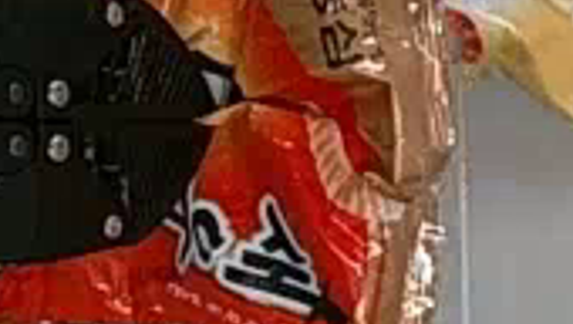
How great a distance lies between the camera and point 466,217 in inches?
15.84

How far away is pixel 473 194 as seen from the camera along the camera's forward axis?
402 mm

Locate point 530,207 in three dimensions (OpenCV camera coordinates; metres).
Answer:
(0.129, 0.025, 0.374)

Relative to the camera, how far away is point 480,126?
1.322ft

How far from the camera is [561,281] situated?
0.357 m

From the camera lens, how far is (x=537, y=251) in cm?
36.8

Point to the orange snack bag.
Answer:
(271, 261)

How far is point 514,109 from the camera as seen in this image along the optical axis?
38.8 centimetres

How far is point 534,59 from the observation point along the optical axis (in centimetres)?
32.3

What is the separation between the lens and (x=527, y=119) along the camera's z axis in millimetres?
381

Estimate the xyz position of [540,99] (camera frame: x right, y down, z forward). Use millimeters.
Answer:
(124, -30, 342)
